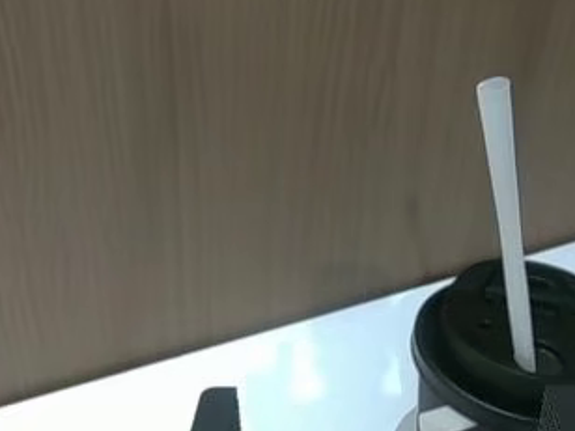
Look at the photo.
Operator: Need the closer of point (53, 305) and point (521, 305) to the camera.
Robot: Going with point (521, 305).
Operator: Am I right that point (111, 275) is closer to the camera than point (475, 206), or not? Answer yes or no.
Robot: Yes
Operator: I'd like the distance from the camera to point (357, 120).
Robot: 38.5 cm.
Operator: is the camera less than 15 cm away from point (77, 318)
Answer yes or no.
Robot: No
